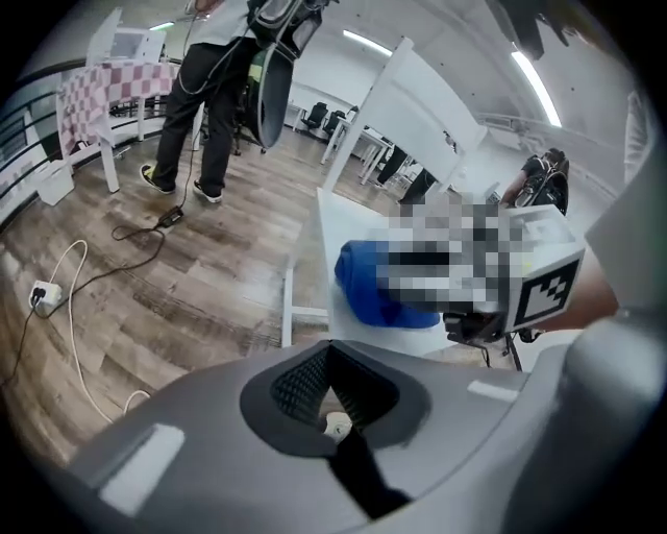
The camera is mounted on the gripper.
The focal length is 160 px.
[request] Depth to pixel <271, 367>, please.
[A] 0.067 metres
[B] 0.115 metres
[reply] A
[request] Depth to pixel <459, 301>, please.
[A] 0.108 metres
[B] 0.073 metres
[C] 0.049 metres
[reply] A
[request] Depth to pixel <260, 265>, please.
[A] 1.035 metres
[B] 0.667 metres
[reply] B
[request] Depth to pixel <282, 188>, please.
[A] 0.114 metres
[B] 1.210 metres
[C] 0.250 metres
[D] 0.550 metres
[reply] B
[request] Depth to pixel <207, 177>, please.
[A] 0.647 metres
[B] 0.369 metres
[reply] A
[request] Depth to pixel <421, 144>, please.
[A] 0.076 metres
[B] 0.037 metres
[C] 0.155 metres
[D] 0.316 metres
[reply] D
